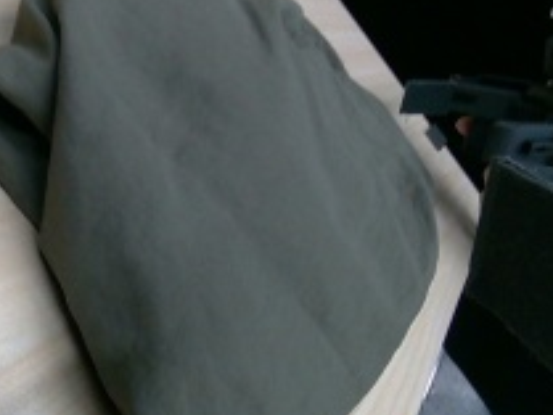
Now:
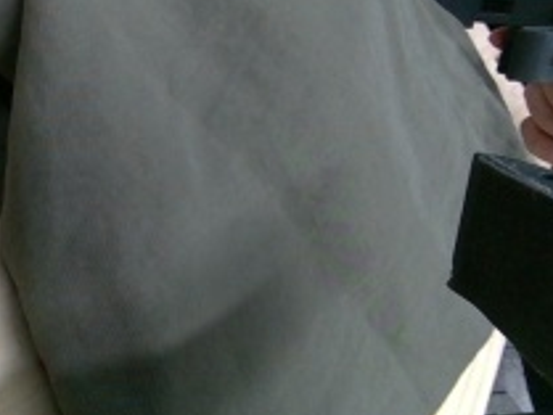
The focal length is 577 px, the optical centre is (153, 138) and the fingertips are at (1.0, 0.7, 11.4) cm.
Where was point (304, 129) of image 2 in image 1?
[245, 164]
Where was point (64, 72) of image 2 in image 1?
[86, 124]
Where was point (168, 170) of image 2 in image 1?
[157, 189]
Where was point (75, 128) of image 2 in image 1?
[95, 159]
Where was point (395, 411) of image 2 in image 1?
[329, 378]
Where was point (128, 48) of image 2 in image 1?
[127, 111]
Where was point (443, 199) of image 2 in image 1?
[358, 224]
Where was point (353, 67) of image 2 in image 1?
[283, 125]
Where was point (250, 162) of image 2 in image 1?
[208, 184]
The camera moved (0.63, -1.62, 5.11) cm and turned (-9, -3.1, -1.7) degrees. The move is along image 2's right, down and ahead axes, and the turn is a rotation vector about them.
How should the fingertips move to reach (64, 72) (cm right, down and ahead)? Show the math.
Match in image 1: (86, 124)
Lens distortion: small
With the camera's turn undone = (86, 124) rotated by (9, 3.1, 1.7) degrees = (118, 31)
Shift in x = 118 − 64 = 54 px
Pixels from centre = 118 − 153 = -35 px
Depth = (focal length × move right − pixels from centre × move ahead) ÷ shift = (577 × 0.63 − (-35) × 5.11) ÷ 54 = (363.51 − (-178.85)) ÷ 54 = 542.36 ÷ 54 = 10.0 cm
Right of the camera = (x − centre x) × depth ÷ focal length = (64 − 153) × 10.0 ÷ 577 = -1.5 cm
Down from the camera = (y − centre y) × depth ÷ focal length = (72 − 138) × 10.0 ÷ 577 = -1.1 cm
Offset = (right, down, depth) − fingertips = (-1.5, -1.1, 10.0) − (1.0, 0.7, 11.4) = (-2.5, -1.8, -1.4) cm
If I closed now, would that point be between the fingertips? no
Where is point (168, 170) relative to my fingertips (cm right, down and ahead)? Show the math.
Match in image 1: (157, 189)
Lens distortion: small
With the camera's turn undone = (157, 189) rotated by (9, 3.1, 1.7) degrees = (188, 99)
Shift in y = 99 − 170 = -71 px
Pixels from centre = 99 − 138 = -39 px
Depth = (focal length × move down − pixels from centre × move ahead) ÷ shift = (577 × (-1.62) − (-39) × 5.11) ÷ (-71) = (-934.74 − (-199.29)) ÷ (-71) = -735.45 ÷ (-71) = 10.4 cm
Right of the camera = (x − centre x) × depth ÷ focal length = (168 − 153) × 10.4 ÷ 577 = 0.3 cm
Down from the camera = (y − centre y) × depth ÷ focal length = (170 − 138) × 10.4 ÷ 577 = 0.6 cm
Offset = (right, down, depth) − fingertips = (0.3, 0.6, 10.4) − (1.0, 0.7, 11.4) = (-0.7, -0.1, -1.0) cm
If I closed now, would that point be between the fingertips? yes
